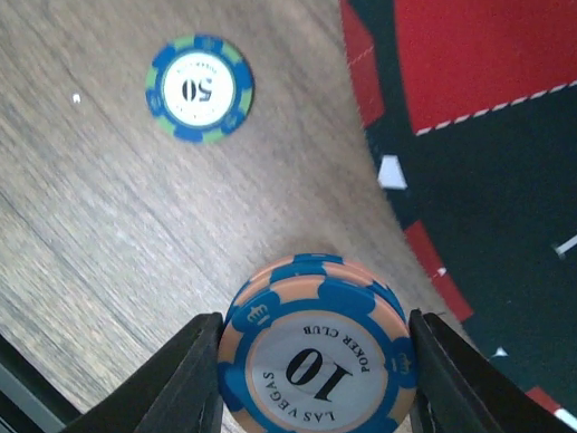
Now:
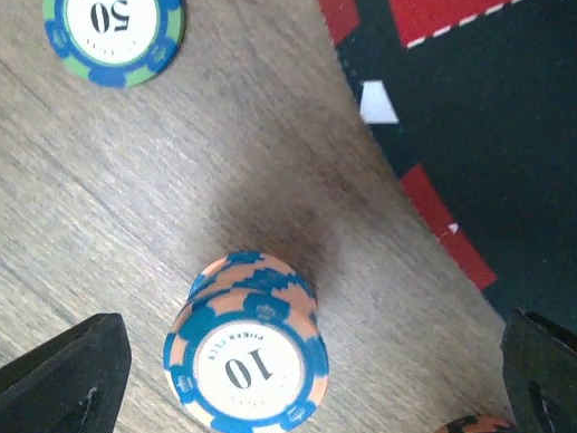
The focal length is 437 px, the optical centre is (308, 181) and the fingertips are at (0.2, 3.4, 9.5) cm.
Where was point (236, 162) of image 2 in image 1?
[279, 207]
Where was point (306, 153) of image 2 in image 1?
[334, 205]
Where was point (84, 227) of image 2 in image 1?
[149, 249]
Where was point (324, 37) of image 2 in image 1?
[356, 121]
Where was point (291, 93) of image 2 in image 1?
[327, 159]
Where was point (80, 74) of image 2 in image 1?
[167, 130]
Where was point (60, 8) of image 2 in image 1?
[160, 80]
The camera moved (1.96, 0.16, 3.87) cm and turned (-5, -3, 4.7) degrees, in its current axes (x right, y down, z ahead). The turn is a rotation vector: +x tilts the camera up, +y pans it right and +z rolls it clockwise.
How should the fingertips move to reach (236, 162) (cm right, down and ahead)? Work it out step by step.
In image 1: (279, 207)
Lens distortion: small
Without the rotation = (279, 207) rotated by (5, 3, -4.7) degrees = (303, 170)
Shift in x = 303 - 236 = 67 px
Pixels from centre = 303 - 308 = -5 px
Depth = (focal length * move right - pixels from centre * move ahead) / shift = (437 * 1.96 - (-5) * 3.87) / 67 = (856.52 - (-19.35)) / 67 = 875.87 / 67 = 13.1 cm
Right of the camera = (x - centre x) * depth / focal length = (236 - 308) * 13.1 / 437 = -2.2 cm
Down from the camera = (y - centre y) * depth / focal length = (162 - 181) * 13.1 / 437 = -0.6 cm
Offset = (right, down, depth) - fingertips = (-2.2, -0.6, 13.1) - (0.2, 3.4, 9.5) = (-2.4, -4.0, 3.6) cm
Is that point where the fingertips would close? no
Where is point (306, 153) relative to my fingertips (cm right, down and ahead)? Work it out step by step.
In image 1: (334, 205)
Lens distortion: small
Without the rotation = (334, 205) rotated by (5, 3, -4.7) degrees = (357, 164)
Shift in x = 357 - 306 = 51 px
Pixels from centre = 357 - 308 = 49 px
Depth = (focal length * move right - pixels from centre * move ahead) / shift = (437 * 1.96 - 49 * 3.87) / 51 = (856.52 - 189.63) / 51 = 666.89 / 51 = 13.1 cm
Right of the camera = (x - centre x) * depth / focal length = (306 - 308) * 13.1 / 437 = -0.1 cm
Down from the camera = (y - centre y) * depth / focal length = (153 - 181) * 13.1 / 437 = -0.8 cm
Offset = (right, down, depth) - fingertips = (-0.1, -0.8, 13.1) - (0.2, 3.4, 9.5) = (-0.3, -4.2, 3.6) cm
Is that point where the fingertips would close? no
